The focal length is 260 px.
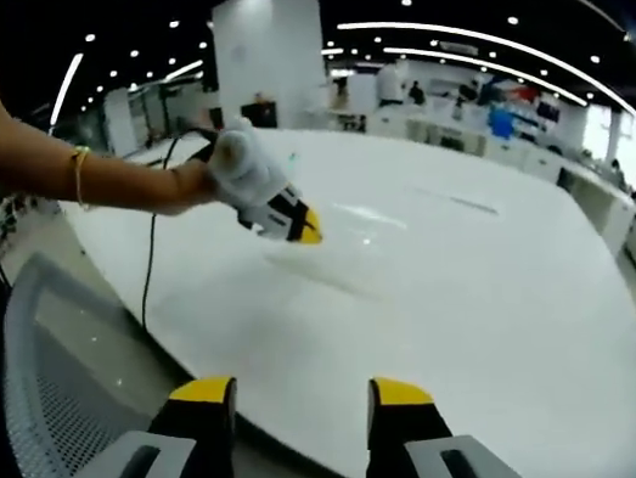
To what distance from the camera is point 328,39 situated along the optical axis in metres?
4.036

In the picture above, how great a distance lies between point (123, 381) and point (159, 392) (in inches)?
2.05

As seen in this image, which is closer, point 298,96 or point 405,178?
point 405,178

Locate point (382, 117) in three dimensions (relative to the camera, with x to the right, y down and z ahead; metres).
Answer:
(0.613, -1.135, 2.167)

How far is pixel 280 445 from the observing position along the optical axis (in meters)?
0.162

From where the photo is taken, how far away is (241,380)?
0.699 feet

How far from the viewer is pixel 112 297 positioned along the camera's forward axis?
299mm

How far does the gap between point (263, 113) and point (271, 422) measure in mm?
2822

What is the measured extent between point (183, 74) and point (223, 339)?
5.040 m

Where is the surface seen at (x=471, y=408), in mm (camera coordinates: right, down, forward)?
(150, 156, 173)

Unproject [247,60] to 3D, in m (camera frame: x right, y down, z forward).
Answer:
(-0.745, -2.035, 2.318)

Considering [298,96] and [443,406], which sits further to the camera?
[298,96]

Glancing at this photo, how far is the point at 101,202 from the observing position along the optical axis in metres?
0.178

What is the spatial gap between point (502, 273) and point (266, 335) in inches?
14.19

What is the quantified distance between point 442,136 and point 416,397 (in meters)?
4.413

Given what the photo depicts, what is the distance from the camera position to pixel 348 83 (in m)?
2.184

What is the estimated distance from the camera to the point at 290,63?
7.839ft

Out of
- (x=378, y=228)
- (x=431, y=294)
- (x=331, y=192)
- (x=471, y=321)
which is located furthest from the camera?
(x=331, y=192)

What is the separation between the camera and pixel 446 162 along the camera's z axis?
835mm

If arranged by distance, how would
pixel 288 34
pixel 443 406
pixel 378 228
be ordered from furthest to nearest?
pixel 288 34
pixel 378 228
pixel 443 406

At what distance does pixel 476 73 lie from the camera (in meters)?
4.004

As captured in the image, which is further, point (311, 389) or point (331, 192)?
point (331, 192)

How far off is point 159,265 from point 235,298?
166 millimetres
